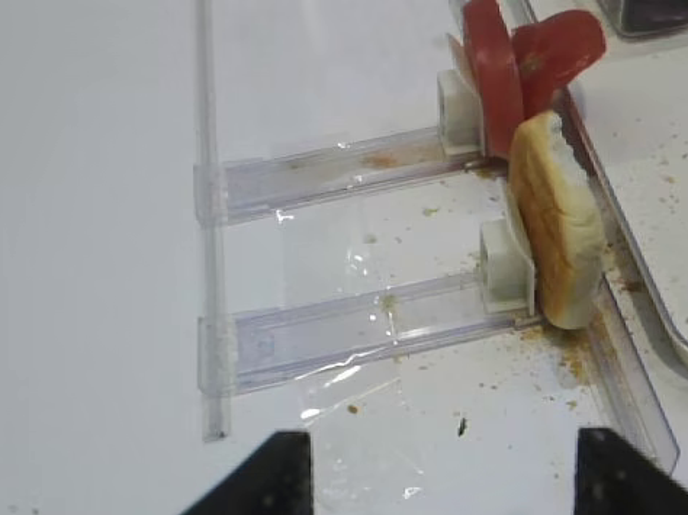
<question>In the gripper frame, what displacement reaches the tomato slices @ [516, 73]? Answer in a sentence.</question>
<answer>The gripper should go 3.6 centimetres right, 5.4 centimetres up and 23.6 centimetres forward.</answer>
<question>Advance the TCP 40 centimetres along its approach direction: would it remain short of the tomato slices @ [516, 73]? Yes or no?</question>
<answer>no</answer>
